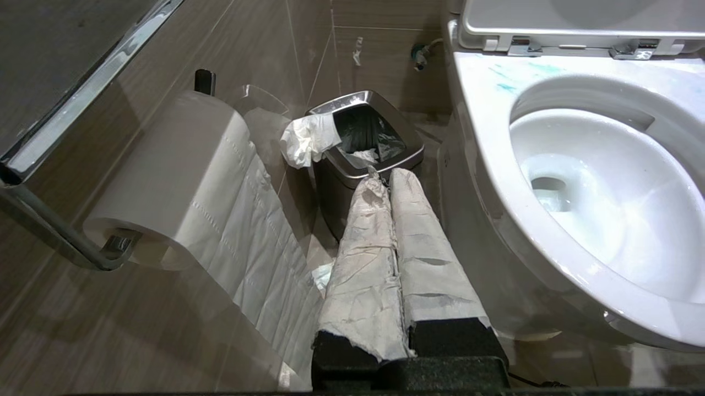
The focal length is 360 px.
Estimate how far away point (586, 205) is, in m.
0.625
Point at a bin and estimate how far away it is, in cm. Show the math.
Position in the image: (378, 133)
Opposite edges: (315, 182), (400, 112)
Size in the image = sqrt((400 - 315)^2 + (182 - 112)^2) = 110 px
Actual size: about 22.2 cm
Depth = focal length * actual size / size in the image = 360 * 22.2 / 110 = 72.7 cm
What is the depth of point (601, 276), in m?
0.370
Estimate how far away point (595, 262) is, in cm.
38.0
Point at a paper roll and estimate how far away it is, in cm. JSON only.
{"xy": [189, 194], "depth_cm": 20.3}
